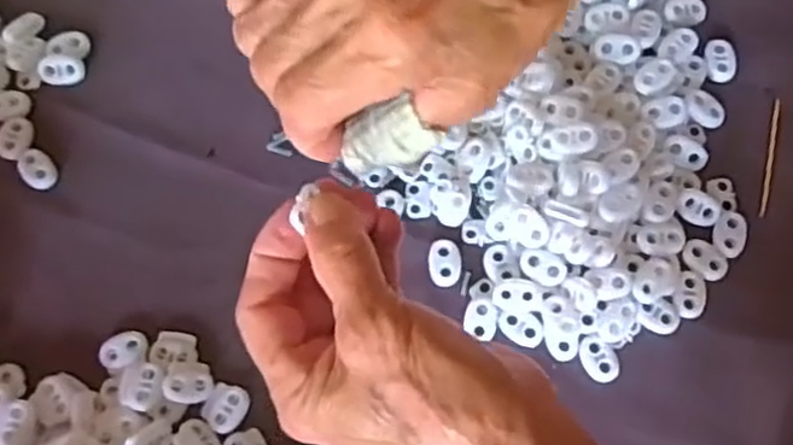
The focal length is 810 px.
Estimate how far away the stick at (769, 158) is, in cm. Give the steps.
Endpoints: (779, 98), (762, 218)
Actual size: about 6.1 cm
Size in pixels = sqrt((779 - 762)^2 + (218 - 98)^2) = 121 px
Depth = focal length * actual size / size in pixels = 810 * 6.1 / 121 = 40.8 cm
